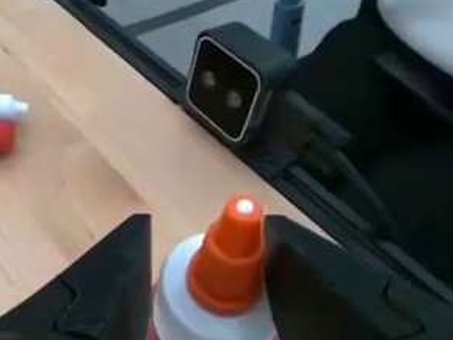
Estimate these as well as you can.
Does the cap seen at <228, 260> measure less than 3 cm from side to side?
Yep.
Actual length of the cap seen at <228, 260>, please. Measure in centimetres.
2.3
